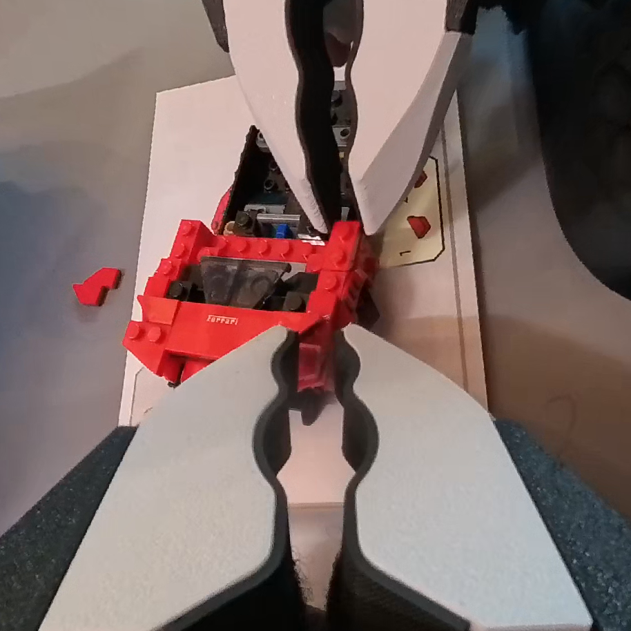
From where the picture was taken, the instruction booklet located at column 172, row 167 is about 24.1 centimeters away.
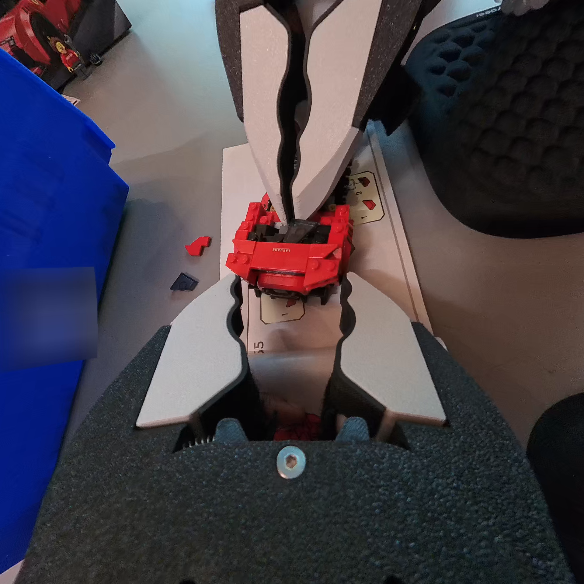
From where the picture was taken, the open instruction booklet located at column 240, row 177 is about 20.6 centimeters away.
